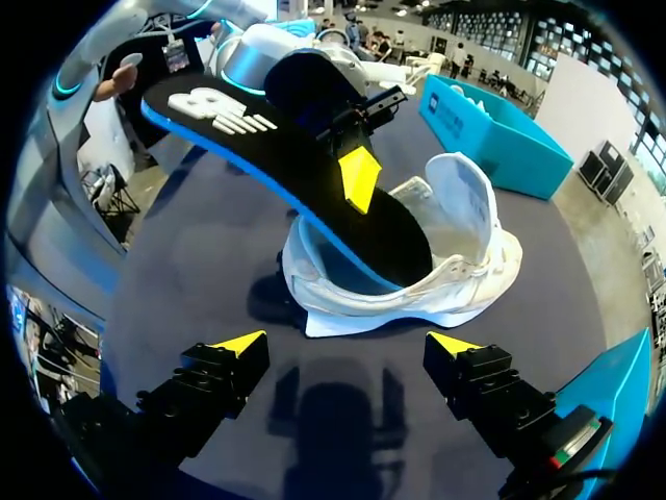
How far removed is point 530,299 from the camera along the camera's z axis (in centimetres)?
24.0

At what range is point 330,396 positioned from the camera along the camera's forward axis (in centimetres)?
18.3

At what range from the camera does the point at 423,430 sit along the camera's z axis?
0.16 m

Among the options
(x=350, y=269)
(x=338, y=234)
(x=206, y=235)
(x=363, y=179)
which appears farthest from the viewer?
(x=206, y=235)

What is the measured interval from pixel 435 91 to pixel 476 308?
1.758 feet

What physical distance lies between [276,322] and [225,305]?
6.9cm

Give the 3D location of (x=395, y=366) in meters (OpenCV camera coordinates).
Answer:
(0.049, 0.113, 0.201)

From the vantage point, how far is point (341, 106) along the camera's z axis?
160mm

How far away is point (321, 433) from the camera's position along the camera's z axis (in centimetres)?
16.0

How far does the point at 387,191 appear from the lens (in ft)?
1.09

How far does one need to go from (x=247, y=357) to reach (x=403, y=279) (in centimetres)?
11.0

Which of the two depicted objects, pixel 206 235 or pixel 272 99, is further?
pixel 206 235

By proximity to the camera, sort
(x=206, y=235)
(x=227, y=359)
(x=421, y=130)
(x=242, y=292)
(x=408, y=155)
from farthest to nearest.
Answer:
1. (x=421, y=130)
2. (x=408, y=155)
3. (x=206, y=235)
4. (x=242, y=292)
5. (x=227, y=359)

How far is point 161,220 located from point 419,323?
448mm

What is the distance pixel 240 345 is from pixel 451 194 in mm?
176

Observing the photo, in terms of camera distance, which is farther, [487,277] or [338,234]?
[487,277]

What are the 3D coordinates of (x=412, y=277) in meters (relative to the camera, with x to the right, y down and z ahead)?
(0.048, 0.016, 0.156)

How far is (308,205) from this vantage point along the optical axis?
100 millimetres

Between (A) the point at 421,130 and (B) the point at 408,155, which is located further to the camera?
(A) the point at 421,130

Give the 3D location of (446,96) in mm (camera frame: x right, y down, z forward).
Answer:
(229, -368, 368)

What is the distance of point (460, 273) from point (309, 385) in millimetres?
172

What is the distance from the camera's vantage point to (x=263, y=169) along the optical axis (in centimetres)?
8.3

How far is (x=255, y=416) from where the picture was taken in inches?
6.45
